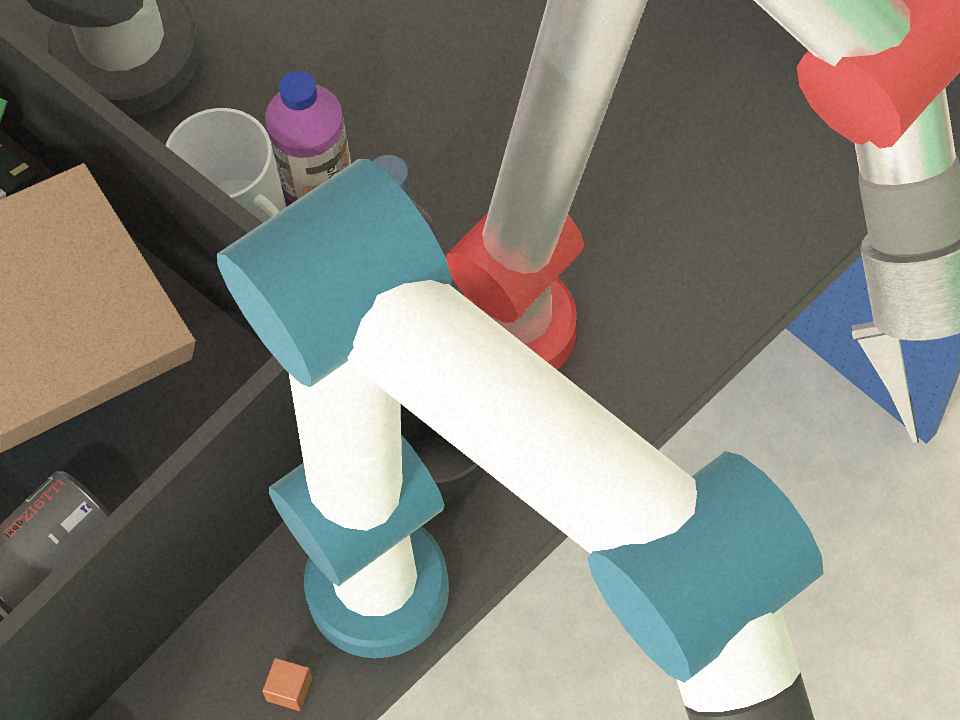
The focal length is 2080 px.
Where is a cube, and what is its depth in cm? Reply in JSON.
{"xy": [287, 684], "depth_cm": 159.5}
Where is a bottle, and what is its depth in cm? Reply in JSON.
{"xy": [306, 134], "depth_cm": 171.6}
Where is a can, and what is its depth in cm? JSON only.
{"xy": [44, 535], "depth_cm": 160.5}
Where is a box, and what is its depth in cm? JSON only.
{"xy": [75, 307], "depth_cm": 154.7}
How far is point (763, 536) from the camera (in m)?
1.080
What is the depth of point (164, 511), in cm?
148.9
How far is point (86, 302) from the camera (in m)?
1.551
